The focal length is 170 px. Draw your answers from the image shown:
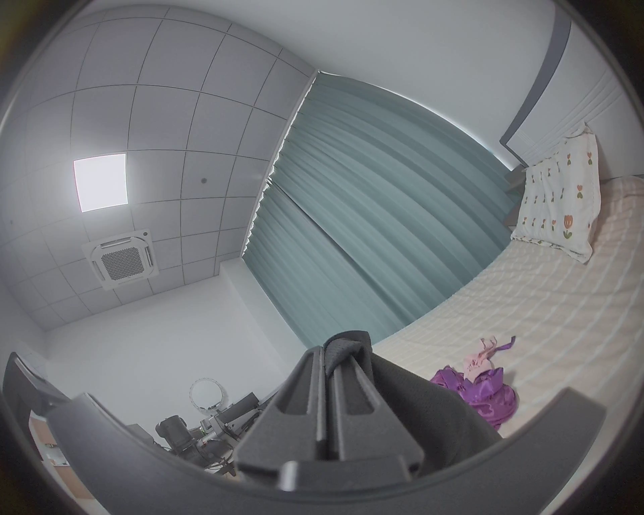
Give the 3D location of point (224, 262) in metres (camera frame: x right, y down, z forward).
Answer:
(-1.864, 0.084, 3.082)

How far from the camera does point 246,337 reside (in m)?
2.646

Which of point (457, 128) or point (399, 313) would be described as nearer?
point (457, 128)

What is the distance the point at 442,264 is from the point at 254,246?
2.785 metres

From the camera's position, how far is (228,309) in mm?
2841

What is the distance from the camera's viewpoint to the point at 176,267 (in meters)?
2.333

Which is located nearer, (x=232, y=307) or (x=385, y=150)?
(x=385, y=150)

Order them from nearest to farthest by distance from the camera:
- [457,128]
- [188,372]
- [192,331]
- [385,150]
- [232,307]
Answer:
[457,128], [385,150], [188,372], [192,331], [232,307]

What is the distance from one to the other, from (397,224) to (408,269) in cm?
42.1

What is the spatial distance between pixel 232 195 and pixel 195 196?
53.3 centimetres

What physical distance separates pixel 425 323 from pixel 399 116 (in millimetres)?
1710

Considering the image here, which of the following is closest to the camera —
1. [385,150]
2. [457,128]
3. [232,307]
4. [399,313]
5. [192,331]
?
[457,128]

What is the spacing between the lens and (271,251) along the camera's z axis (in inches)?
105.06

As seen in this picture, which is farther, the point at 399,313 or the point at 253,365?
the point at 253,365

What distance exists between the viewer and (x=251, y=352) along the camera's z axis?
2508 mm

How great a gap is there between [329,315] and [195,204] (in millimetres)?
2272

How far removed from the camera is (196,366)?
1985 millimetres

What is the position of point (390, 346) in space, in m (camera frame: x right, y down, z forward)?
(0.523, 0.667, 1.178)

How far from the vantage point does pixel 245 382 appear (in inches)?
85.14

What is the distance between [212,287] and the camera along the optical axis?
2.962 metres

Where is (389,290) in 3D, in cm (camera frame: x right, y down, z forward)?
(67.9, 32.1, 163.2)

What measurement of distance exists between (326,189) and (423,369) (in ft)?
5.846

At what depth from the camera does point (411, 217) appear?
54.22 inches
